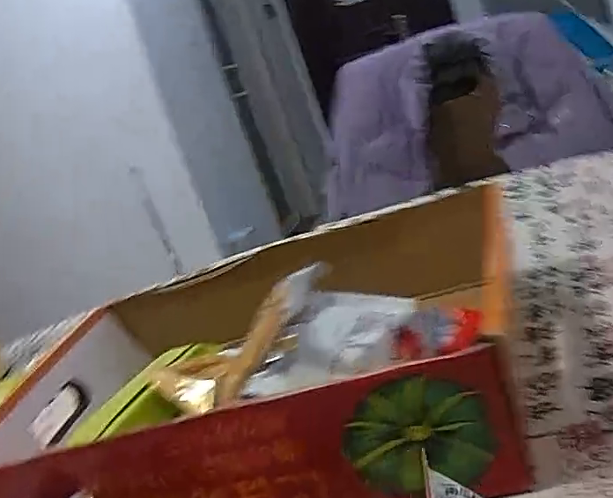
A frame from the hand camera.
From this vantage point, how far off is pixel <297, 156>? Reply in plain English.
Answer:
Close to 442 cm.
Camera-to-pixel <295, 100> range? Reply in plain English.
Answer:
472 cm, roughly.
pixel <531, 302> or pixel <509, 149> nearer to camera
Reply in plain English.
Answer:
Pixel <531, 302> is closer to the camera.
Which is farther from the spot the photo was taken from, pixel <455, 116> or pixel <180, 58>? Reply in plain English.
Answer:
Pixel <180, 58> sits farther back.
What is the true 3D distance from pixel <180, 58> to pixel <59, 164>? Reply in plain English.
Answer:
About 77 cm apart.
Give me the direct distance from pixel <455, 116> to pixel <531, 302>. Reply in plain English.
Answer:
That's roughly 90 cm.
